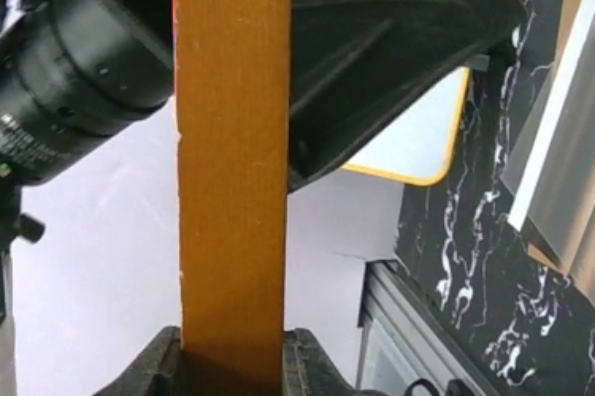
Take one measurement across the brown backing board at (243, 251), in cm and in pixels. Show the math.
Physical span: about 1.8 cm
Edges: (180, 251), (283, 251)
Apparent span = 283 - 180 = 103 px
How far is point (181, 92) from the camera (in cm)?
11.3
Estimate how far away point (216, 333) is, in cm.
12.6
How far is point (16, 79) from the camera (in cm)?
25.0
